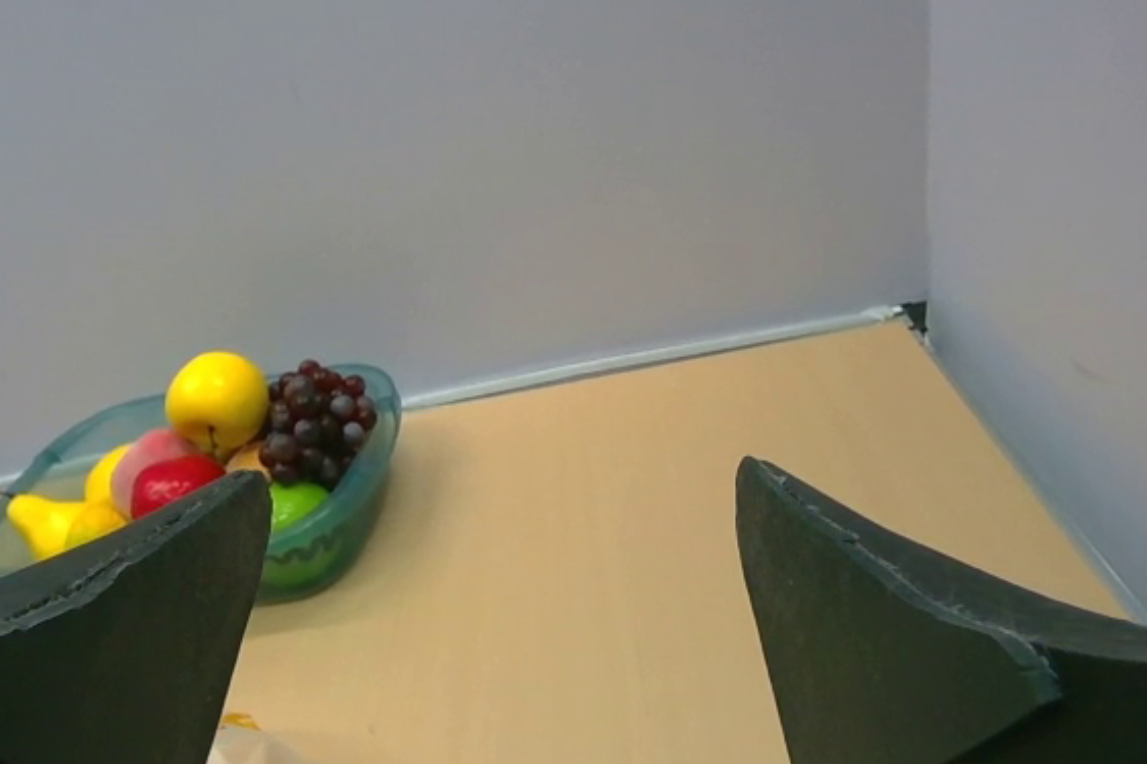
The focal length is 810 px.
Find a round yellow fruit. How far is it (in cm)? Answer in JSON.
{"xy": [219, 398], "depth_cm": 63.6}
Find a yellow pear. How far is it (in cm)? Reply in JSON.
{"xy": [41, 520], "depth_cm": 67.6}
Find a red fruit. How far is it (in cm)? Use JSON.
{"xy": [164, 483], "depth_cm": 58.1}
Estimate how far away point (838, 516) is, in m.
0.112
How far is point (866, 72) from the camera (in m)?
0.644
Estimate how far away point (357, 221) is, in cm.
74.1
